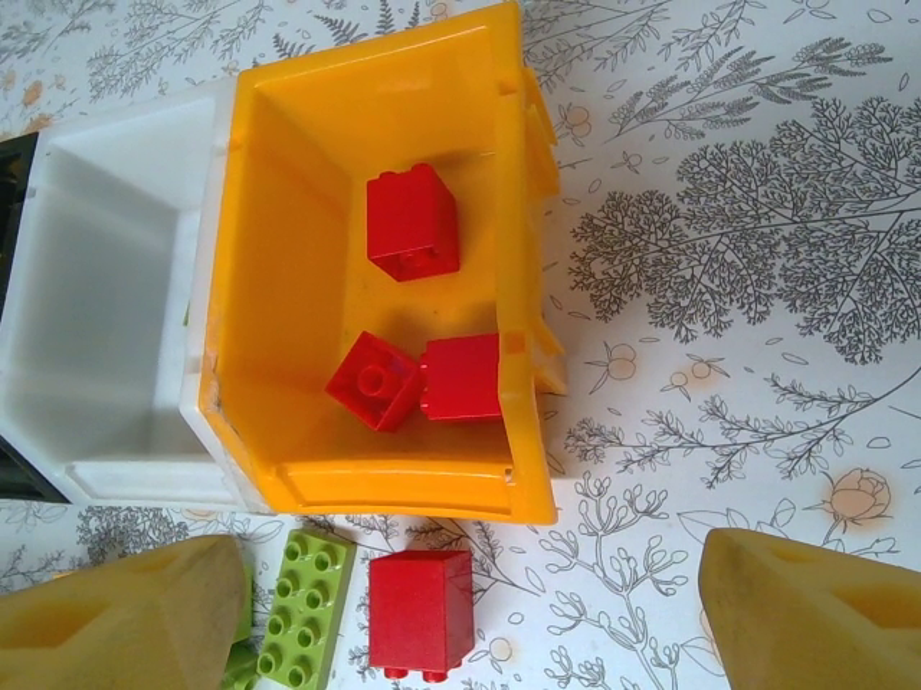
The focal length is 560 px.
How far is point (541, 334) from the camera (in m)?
0.182
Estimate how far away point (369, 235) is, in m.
0.244
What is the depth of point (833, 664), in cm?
6.2
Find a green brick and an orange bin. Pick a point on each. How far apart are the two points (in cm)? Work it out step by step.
Green brick: at (311, 585), depth ~ 24.7 cm
Orange bin: at (442, 94), depth ~ 22.5 cm
Gap across the image ~ 21.6 cm
Depth gap = 24.7 - 22.5 = 2.2 cm
Distance = sqrt(gap across the image**2 + depth gap**2) = sqrt(21.6**2 + 2.2**2) = 21.7 cm
